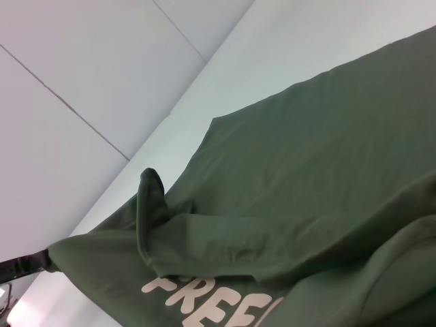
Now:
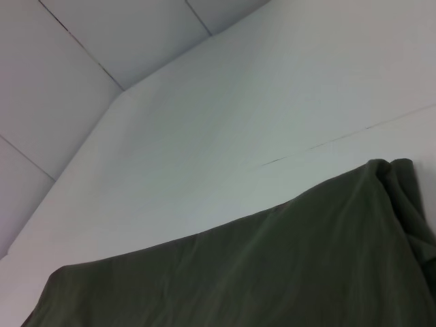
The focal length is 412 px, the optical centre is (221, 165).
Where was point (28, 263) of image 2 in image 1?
[192, 114]
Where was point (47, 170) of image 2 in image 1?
[201, 52]
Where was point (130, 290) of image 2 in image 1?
[287, 106]
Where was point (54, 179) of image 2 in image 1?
[206, 61]
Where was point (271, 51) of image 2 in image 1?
out of view
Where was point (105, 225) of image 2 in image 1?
[260, 77]
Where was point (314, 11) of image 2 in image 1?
out of view
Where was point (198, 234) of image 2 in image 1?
[351, 59]
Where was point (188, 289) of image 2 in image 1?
[342, 93]
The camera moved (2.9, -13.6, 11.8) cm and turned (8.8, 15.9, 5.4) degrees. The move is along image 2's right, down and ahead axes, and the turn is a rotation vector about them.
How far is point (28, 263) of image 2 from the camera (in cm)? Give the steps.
Match in image 1: (192, 114)
Lens distortion: small
Corrected for the turn = (192, 114) rotated by (-8.8, -15.9, -5.4) degrees = (70, 185)
Disparity in y = 185 - 263 = -78 px
Pixels from centre = 185 - 165 = 20 px
Depth = (focal length · move down - pixels from centre · move ahead) / disparity = (412 · (-13.6) - 20 · 11.8) / (-78) = (-5603.2 - 236) / (-78) = -5839.2 / (-78) = 74.9 cm
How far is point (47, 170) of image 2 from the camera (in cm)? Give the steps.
Match in image 1: (201, 52)
Lens distortion: small
Corrected for the turn = (201, 52) rotated by (-8.8, -15.9, -5.4) degrees = (76, 122)
Disparity in y = 122 - 170 = -48 px
Pixels from centre = 122 - 165 = -43 px
Depth = (focal length · move down - pixels from centre · move ahead) / disparity = (412 · (-13.6) - (-43) · 11.8) / (-48) = (-5603.2 - (-507.4)) / (-48) = -5095.8 / (-48) = 106.2 cm
